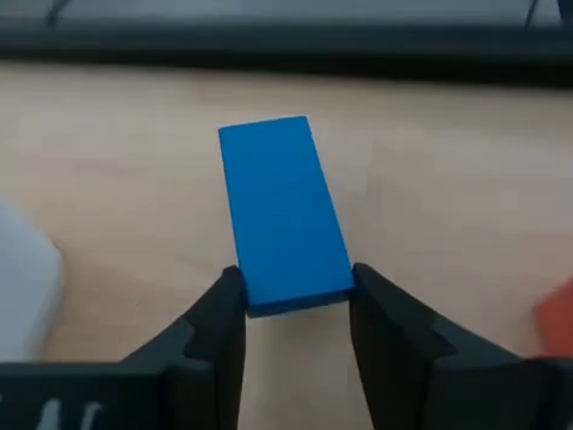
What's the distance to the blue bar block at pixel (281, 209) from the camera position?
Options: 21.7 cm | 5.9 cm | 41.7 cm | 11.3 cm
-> 11.3 cm
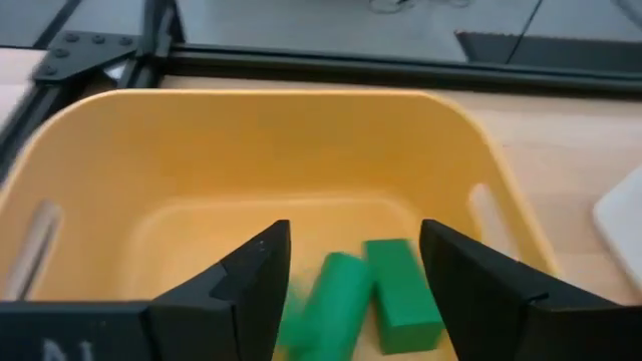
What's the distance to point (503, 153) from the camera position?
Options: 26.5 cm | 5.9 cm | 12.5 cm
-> 26.5 cm
